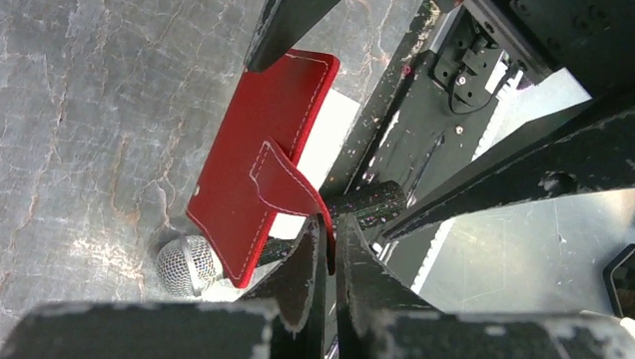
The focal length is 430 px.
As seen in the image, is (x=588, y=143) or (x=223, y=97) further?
(x=223, y=97)

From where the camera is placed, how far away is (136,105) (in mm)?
360

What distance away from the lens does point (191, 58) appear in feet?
1.221

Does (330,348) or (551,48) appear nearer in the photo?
(330,348)

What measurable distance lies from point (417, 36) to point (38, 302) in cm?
42.5

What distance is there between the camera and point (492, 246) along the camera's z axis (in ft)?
1.687

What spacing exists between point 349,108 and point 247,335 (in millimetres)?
409

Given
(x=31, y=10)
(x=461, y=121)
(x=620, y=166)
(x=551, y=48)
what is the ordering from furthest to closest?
(x=461, y=121) → (x=31, y=10) → (x=551, y=48) → (x=620, y=166)

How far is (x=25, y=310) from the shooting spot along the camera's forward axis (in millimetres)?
345

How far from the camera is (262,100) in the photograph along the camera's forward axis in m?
0.209

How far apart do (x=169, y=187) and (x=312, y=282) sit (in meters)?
0.316

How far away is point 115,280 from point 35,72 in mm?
175

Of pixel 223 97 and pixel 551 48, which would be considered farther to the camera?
pixel 223 97

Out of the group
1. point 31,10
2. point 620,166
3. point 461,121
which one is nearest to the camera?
point 620,166

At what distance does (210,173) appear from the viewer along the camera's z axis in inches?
9.23

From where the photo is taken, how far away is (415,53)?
45.9 cm

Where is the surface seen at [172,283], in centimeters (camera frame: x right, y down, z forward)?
(-11.1, 8.0, 34.0)

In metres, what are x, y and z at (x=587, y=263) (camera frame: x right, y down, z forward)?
(0.374, 0.117, 0.581)

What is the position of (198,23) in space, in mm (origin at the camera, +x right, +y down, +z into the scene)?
(-102, -134, 371)

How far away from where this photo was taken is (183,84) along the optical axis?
372 mm

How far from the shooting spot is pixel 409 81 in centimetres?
45.6

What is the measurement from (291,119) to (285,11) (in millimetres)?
44

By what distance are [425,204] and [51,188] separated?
12.15 inches
